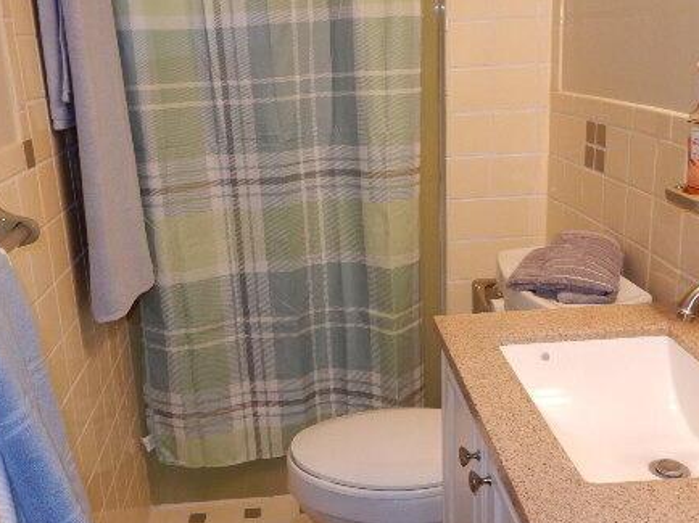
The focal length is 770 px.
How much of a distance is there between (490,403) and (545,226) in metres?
1.19

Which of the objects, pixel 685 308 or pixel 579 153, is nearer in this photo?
pixel 685 308

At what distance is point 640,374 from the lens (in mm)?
1289

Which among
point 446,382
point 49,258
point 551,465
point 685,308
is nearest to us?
point 551,465

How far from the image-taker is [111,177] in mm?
1738

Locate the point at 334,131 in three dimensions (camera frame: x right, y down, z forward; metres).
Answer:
(-0.04, -0.35, 2.08)

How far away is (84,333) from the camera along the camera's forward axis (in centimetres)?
182

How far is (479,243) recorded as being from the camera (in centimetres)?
219

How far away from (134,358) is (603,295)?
1389 mm

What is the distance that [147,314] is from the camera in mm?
2138

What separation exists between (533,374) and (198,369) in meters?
1.16

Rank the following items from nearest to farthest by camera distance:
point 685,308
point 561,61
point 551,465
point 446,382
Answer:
point 551,465 → point 685,308 → point 446,382 → point 561,61

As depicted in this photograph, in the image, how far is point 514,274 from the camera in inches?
63.4

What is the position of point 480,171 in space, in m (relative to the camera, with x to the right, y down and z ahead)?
(0.36, -0.25, 2.12)

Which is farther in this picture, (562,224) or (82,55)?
(562,224)

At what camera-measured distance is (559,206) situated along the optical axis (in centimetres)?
206

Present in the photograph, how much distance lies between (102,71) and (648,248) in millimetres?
1225

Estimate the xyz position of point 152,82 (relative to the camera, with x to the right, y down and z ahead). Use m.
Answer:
(-0.50, -0.45, 1.93)

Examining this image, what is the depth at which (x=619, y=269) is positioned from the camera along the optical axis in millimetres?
1555

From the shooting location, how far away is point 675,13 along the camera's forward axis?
1427 millimetres

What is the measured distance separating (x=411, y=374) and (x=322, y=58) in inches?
36.9

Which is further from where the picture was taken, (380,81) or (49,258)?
(380,81)

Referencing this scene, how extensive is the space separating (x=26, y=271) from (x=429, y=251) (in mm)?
1176
